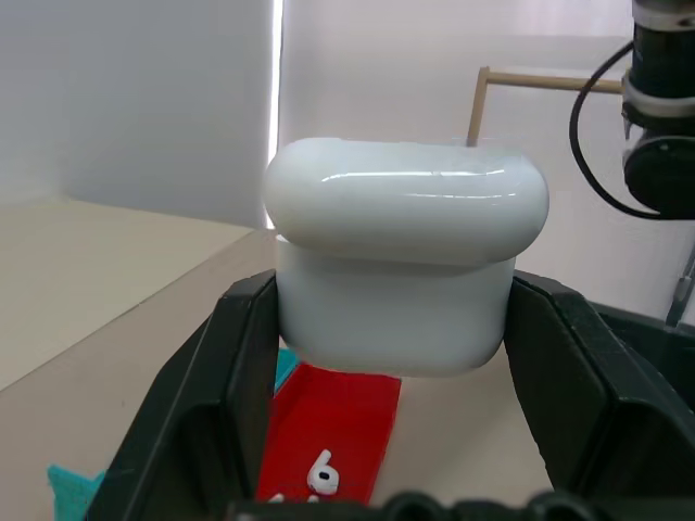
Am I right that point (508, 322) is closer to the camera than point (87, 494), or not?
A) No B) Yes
B
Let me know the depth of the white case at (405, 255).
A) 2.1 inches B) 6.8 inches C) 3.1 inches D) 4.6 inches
C
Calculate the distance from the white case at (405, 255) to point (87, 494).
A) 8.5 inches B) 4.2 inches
A
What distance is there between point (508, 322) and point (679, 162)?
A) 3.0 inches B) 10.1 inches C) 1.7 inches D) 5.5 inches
B
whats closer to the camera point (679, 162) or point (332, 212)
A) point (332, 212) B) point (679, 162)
A
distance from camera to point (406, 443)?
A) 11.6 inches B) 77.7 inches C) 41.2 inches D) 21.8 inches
A
